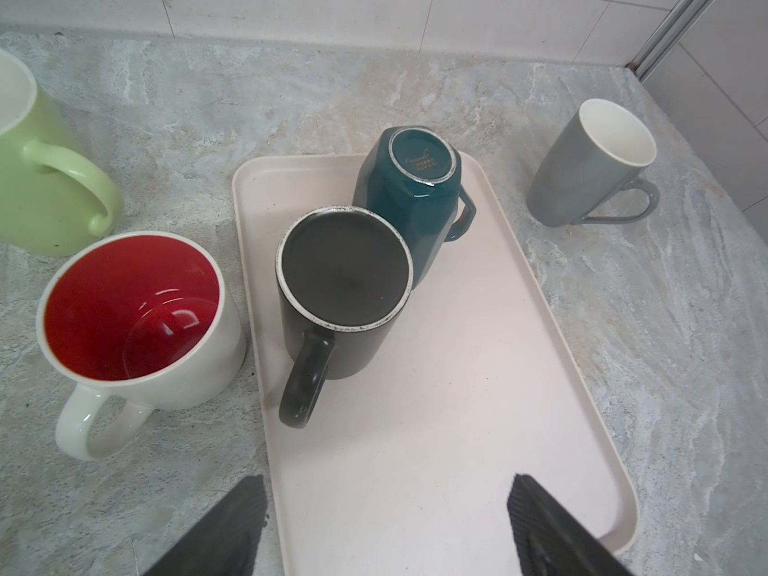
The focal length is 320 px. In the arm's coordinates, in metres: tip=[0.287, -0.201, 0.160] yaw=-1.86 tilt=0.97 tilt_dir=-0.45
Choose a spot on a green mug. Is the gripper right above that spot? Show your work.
Green mug: at (7, 164)
Spot straight below the gripper: (343, 483)
Offset right in the picture ~ -0.196 m
Offset up in the picture ~ 0.144 m
Picture right, in the arm's axes = (cos(yaw), sin(yaw)) = (cos(-1.86), sin(-1.86)) = (-0.285, -0.958)
Picture up, in the arm's axes = (-sin(yaw), cos(yaw)) = (0.958, -0.285)
Move = offset right * picture right + offset up * picture up = -0.196 * (-0.285, -0.958) + 0.144 * (0.958, -0.285) = (0.194, 0.147) m
Goal = tip + move = (0.287, -0.201) + (0.194, 0.147) = (0.481, -0.054) m
Distance to move = sqrt(0.194**2 + 0.147**2) = 0.243 m
Lined up (within 0.02 m)? 0.243 >= 0.02, so no
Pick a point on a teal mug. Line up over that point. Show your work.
Teal mug: at (408, 199)
Spot straight below the gripper: (343, 483)
Offset right in the picture ~ 0.021 m
Offset up in the picture ~ 0.147 m
Picture right, in the arm's axes = (cos(yaw), sin(yaw)) = (cos(-1.86), sin(-1.86)) = (-0.285, -0.958)
Picture up, in the arm's axes = (-sin(yaw), cos(yaw)) = (0.958, -0.285)
Move = offset right * picture right + offset up * picture up = 0.021 * (-0.285, -0.958) + 0.147 * (0.958, -0.285) = (0.135, -0.062) m
Goal = tip + move = (0.287, -0.201) + (0.135, -0.062) = (0.422, -0.263) m
Distance to move = sqrt(0.135**2 + (-0.062)**2) = 0.149 m
Lined up before the move (within 0.02 m)? 0.149 >= 0.02, so no
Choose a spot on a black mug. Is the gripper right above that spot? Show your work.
Black mug: at (341, 294)
Spot straight below the gripper: (343, 483)
Offset right in the picture ~ -0.016 m
Offset up in the picture ~ 0.086 m
Picture right, in the arm's axes = (cos(yaw), sin(yaw)) = (cos(-1.86), sin(-1.86)) = (-0.285, -0.958)
Picture up, in the arm's axes = (-sin(yaw), cos(yaw)) = (0.958, -0.285)
Move = offset right * picture right + offset up * picture up = -0.016 * (-0.285, -0.958) + 0.086 * (0.958, -0.285) = (0.087, -0.009) m
Goal = tip + move = (0.287, -0.201) + (0.087, -0.009) = (0.374, -0.210) m
Distance to move = sqrt(0.087**2 + (-0.009)**2) = 0.087 m
Lined up (within 0.02 m)? 0.087 >= 0.02, so no
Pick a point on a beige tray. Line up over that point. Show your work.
Beige tray: at (440, 424)
Spot straight below the gripper: (343, 483)
Offset right in the picture ~ 0.073 m
Offset up in the picture ~ 0.037 m
Picture right, in the arm's axes = (cos(yaw), sin(yaw)) = (cos(-1.86), sin(-1.86)) = (-0.285, -0.958)
Picture up, in the arm's axes = (-sin(yaw), cos(yaw)) = (0.958, -0.285)
Move = offset right * picture right + offset up * picture up = 0.073 * (-0.285, -0.958) + 0.037 * (0.958, -0.285) = (0.015, -0.080) m
Goal = tip + move = (0.287, -0.201) + (0.015, -0.080) = (0.302, -0.281) m
Distance to move = sqrt(0.015**2 + (-0.080)**2) = 0.081 m
Lined up before the move (within 0.02 m)? 0.081 >= 0.02, so no
